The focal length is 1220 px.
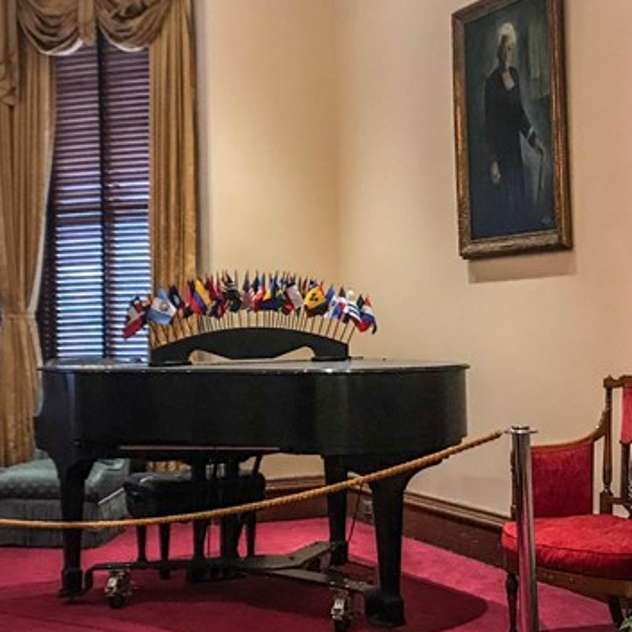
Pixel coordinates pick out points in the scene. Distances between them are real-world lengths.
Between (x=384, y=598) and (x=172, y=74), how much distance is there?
3913mm

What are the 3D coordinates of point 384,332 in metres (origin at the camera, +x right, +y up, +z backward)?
(0.38, -0.09, -6.82)

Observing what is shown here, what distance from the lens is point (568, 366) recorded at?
17.0ft

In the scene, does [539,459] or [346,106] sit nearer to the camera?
[539,459]

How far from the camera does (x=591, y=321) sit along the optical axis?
16.5 feet

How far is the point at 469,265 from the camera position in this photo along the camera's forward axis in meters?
5.93

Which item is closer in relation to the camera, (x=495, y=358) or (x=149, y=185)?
(x=495, y=358)

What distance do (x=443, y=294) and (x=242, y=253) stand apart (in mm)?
1502

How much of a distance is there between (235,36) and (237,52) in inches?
3.8

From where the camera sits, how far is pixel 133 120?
766cm

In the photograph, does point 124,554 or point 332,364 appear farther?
point 124,554

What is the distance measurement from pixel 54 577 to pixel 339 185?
2924 millimetres

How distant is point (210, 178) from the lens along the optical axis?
7.17 meters

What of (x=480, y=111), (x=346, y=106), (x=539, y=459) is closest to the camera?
(x=539, y=459)

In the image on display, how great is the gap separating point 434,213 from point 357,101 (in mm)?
1167

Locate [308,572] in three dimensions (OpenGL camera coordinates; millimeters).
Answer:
(-26, -1017, -4926)

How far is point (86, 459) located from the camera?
4.94 m

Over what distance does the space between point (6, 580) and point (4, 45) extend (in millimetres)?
3552

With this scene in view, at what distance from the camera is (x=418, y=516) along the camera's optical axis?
633cm

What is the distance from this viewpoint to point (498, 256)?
18.5 ft

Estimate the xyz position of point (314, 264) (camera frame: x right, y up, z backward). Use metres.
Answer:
(-0.01, 0.31, -7.34)

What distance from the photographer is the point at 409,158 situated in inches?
256

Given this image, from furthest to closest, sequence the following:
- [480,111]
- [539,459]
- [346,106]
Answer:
[346,106], [480,111], [539,459]
